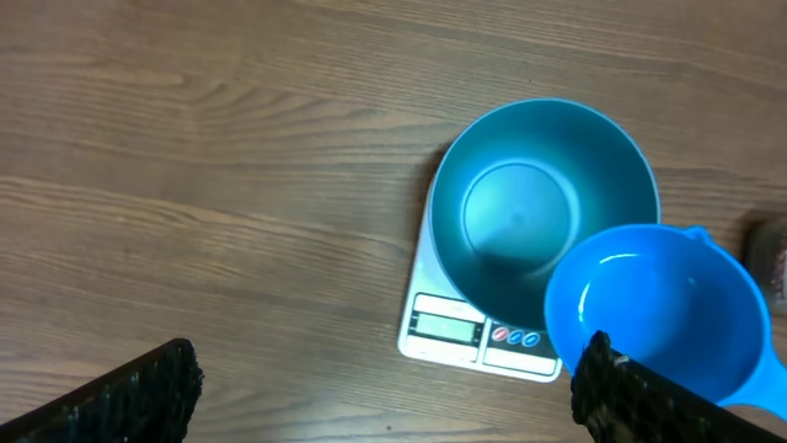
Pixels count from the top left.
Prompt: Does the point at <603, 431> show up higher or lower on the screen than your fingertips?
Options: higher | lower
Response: lower

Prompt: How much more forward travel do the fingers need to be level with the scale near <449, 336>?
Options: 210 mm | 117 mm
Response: 210 mm

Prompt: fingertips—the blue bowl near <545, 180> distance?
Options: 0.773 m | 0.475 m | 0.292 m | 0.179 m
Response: 0.292 m

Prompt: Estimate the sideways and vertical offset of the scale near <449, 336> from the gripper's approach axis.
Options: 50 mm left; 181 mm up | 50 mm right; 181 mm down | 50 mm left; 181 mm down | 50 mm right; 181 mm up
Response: 50 mm right; 181 mm down

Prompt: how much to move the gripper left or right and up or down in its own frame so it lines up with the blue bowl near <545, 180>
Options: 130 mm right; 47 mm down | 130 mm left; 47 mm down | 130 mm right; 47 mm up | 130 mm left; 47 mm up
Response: 130 mm right; 47 mm down

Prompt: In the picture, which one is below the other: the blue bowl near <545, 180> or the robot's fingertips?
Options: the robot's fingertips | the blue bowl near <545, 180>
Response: the robot's fingertips

